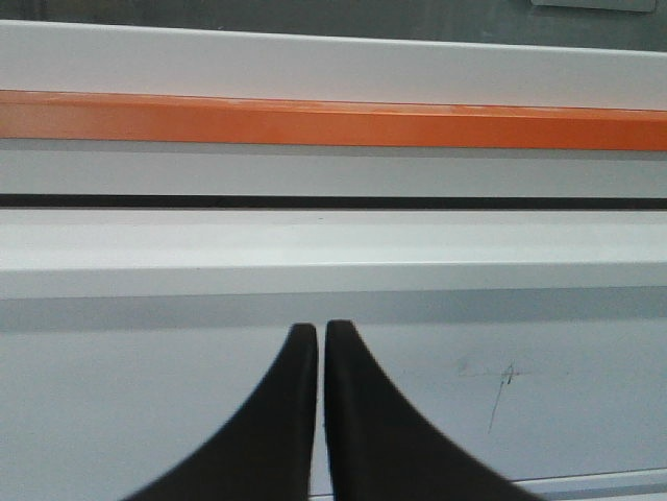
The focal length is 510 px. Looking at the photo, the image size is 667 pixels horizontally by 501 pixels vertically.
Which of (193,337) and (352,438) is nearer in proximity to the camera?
(352,438)

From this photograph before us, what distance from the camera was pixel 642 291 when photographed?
0.34 m

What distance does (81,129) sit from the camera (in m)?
0.29

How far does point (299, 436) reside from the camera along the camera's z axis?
0.241 feet

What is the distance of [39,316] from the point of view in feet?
0.98

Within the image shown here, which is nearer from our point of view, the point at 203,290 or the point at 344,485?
the point at 344,485

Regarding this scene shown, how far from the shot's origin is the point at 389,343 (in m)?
0.34

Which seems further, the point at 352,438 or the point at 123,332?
the point at 123,332

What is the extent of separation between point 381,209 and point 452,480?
29.0 centimetres

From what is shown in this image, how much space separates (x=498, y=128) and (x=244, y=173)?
0.16 metres

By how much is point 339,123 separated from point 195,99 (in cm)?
8.5

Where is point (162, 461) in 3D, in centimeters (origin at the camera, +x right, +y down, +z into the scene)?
(-11.0, 16.3, 36.6)

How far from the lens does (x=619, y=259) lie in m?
0.32

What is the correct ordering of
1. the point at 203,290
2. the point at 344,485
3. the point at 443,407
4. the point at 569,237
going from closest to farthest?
the point at 344,485 < the point at 203,290 < the point at 569,237 < the point at 443,407

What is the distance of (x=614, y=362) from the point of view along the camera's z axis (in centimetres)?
37.1

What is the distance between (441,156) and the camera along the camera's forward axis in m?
0.34

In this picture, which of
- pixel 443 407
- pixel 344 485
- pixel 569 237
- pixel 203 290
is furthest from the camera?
pixel 443 407

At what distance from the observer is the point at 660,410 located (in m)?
0.40

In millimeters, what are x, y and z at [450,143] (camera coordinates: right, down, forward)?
(81, -53, 316)

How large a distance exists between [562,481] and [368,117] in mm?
339

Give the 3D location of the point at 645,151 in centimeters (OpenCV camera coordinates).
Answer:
(21.7, -5.2, 34.4)

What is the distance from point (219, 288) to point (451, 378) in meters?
0.18

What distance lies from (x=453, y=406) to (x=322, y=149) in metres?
0.21
